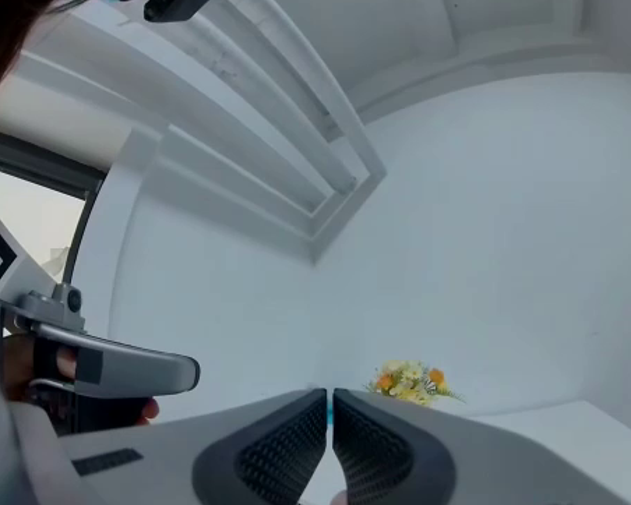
nearest pick (the spot at pixel 524,327, the spot at pixel 260,149)	the spot at pixel 524,327
the spot at pixel 279,126 z-depth	89.2 cm
estimated 3D distance, the spot at pixel 238,193 to the spot at pixel 279,126	35.1 cm
measured depth of the spot at pixel 524,328	53.6 cm
point-to-point distance the spot at pixel 260,149–the spot at pixel 524,328	139.2 cm
the spot at pixel 302,279 camera depth	114.1 cm
range to the spot at pixel 351,113	84.0 cm
range the spot at pixel 302,279 to the spot at pixel 524,327	104.5 cm
